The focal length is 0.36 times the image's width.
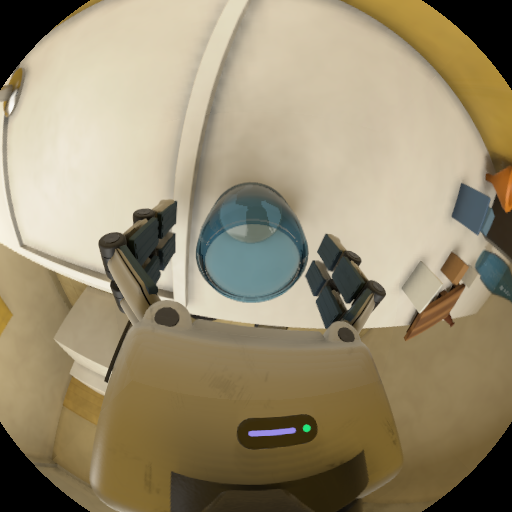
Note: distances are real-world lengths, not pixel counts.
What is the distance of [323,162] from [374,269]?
0.194 metres

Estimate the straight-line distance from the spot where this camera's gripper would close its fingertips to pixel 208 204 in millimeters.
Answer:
79

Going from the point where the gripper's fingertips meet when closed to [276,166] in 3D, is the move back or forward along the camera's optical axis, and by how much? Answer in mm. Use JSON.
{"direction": "forward", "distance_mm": 25}

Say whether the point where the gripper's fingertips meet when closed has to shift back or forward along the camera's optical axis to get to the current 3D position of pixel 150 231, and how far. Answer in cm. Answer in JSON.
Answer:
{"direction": "back", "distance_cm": 5.8}

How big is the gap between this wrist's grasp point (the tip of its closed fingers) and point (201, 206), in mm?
84

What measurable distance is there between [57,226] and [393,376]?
277.7 centimetres

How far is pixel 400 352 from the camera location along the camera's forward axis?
1.470 metres

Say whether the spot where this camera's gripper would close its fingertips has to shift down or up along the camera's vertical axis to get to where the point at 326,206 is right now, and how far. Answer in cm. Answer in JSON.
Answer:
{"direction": "up", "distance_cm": 4.6}

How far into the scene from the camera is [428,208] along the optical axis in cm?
19.6

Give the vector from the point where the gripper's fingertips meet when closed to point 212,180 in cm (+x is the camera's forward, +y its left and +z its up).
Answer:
(3.0, 4.0, 6.8)

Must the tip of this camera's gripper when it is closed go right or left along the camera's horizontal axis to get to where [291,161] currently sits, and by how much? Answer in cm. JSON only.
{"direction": "right", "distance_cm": 4.3}

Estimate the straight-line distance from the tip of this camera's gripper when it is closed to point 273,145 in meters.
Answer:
0.103

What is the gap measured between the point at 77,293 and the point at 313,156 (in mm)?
2827

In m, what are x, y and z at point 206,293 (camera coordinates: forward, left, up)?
(0.269, 0.075, -0.057)

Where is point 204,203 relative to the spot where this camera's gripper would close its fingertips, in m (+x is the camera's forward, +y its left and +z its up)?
(0.044, 0.051, 0.047)

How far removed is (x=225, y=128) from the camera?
0.487 feet

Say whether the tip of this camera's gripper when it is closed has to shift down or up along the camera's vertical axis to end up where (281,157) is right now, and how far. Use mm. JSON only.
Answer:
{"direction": "up", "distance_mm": 89}

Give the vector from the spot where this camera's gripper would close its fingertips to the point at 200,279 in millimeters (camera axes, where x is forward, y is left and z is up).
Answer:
(105, 73, -45)

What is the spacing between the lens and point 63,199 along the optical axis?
162 millimetres

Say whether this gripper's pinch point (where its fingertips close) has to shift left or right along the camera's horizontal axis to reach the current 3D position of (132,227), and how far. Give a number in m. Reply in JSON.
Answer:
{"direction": "left", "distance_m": 0.061}
